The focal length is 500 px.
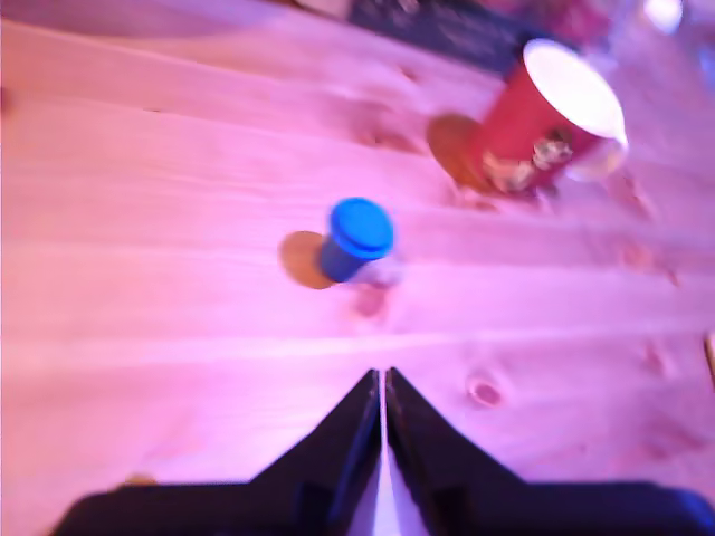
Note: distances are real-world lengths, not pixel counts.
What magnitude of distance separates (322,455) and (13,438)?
6.53 inches

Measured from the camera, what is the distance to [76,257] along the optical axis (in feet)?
0.76

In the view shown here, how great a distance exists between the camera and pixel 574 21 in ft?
1.48

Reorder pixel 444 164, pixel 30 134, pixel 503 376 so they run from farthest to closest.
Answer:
1. pixel 444 164
2. pixel 503 376
3. pixel 30 134

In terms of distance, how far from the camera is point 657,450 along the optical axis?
334 mm

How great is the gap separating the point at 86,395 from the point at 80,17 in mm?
233

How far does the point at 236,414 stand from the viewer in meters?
0.23

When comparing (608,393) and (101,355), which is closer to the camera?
(101,355)

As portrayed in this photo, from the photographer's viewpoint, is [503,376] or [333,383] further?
[503,376]

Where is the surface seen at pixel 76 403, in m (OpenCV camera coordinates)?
(-0.119, 0.051, 0.205)

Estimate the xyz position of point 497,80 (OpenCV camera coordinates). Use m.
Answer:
(0.121, -0.188, 0.483)

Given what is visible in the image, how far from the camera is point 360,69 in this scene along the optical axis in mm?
398

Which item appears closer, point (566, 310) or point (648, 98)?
point (566, 310)

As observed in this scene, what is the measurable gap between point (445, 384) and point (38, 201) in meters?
0.23

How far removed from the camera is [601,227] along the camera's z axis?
435 mm

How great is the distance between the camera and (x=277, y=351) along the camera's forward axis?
25.3 centimetres

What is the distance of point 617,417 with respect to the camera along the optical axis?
0.33m

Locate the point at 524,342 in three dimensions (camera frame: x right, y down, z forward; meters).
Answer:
(0.100, 0.042, 0.329)

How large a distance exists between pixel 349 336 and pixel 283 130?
5.77 inches

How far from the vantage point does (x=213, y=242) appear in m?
0.27

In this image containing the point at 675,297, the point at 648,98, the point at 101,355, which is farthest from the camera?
the point at 648,98

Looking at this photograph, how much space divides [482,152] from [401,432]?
32.5cm

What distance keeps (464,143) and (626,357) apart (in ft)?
0.67
